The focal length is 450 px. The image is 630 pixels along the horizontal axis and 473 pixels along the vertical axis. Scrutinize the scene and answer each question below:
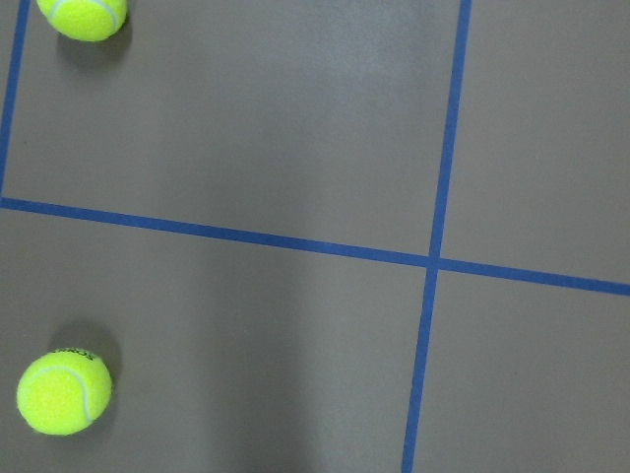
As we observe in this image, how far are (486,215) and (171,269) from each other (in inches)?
11.27

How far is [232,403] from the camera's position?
408mm

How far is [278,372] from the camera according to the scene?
40.7 centimetres

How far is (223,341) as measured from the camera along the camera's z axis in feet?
1.342

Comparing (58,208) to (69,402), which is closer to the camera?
(69,402)

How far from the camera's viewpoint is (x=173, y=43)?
0.414 metres

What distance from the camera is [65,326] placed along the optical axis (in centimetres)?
41.4

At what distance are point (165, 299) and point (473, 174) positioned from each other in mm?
298

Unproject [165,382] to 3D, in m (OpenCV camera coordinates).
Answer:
(-0.135, 0.134, 0.410)

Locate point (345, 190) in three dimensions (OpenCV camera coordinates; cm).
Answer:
(2.7, -4.0, 40.7)

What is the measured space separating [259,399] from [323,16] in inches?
13.77

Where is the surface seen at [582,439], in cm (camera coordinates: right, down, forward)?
(23.5, 18.1, 39.8)

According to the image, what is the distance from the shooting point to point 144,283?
412 millimetres

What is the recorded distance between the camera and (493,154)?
0.403 meters

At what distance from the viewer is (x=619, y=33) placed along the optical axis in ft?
1.312

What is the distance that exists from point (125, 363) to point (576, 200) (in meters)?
0.428

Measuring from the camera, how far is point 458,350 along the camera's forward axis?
402 millimetres

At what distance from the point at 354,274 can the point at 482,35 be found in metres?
0.241

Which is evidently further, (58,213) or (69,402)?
(58,213)

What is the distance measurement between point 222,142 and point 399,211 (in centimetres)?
17.1
